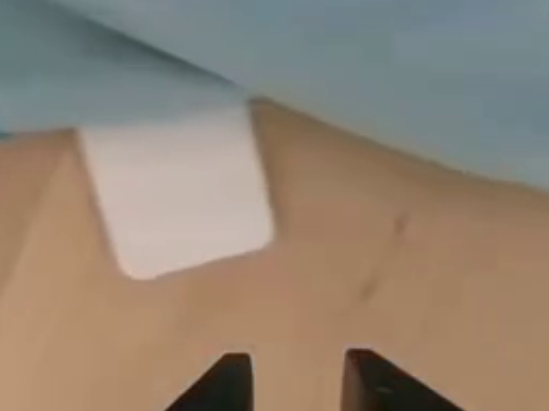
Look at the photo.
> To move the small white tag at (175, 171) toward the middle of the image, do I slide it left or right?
Right
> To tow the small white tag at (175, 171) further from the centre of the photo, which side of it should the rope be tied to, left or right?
Left
